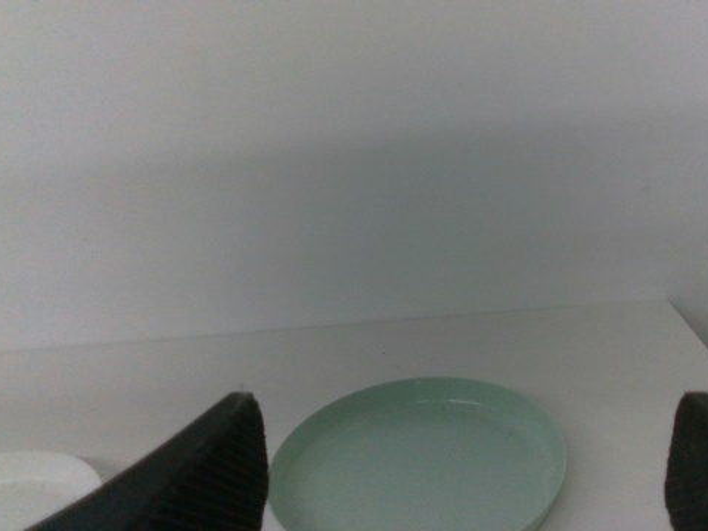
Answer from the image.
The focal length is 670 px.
what's the side-to-side gap from the fingers to the green bowl at (429, 455)
Report lengths in mm. Answer in JSON. Use signs: + is left. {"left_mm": 10}
What's the forward offset of the green bowl at (429, 455) from the fingertips along the tool axis in mm? Answer in JSON. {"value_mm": 283}
In the gripper's camera frame: up or down to point at the green bowl at (429, 455)? Answer in JSON. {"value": "down"}
